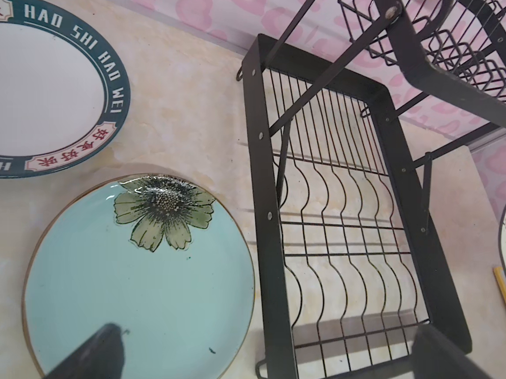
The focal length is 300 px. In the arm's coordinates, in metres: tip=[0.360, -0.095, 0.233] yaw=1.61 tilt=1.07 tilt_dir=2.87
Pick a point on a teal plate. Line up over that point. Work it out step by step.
Teal plate: at (141, 261)
Going straight down, the gripper lands at: (137, 353)
Gap right in the picture ≈ -0.011 m
Gap up in the picture ≈ 0.073 m
Picture right, in the arm's axes = (cos(yaw), sin(yaw)) = (cos(1.61), sin(1.61)) = (-0.039, 0.999)
Picture up, in the arm's axes = (-sin(yaw), cos(yaw)) = (-0.999, -0.039)
Move = gap right × picture right + gap up × picture up = -0.011 × (-0.039, 0.999) + 0.073 × (-0.999, -0.039) = (-0.072, -0.014) m
Target = tip + move = (0.360, -0.095) + (-0.072, -0.014) = (0.288, -0.109) m
Distance to move = √((-0.072)² + (-0.014)²) = 0.073 m
Already lined up (within 0.02 m)? 0.073 ≥ 0.02, so no
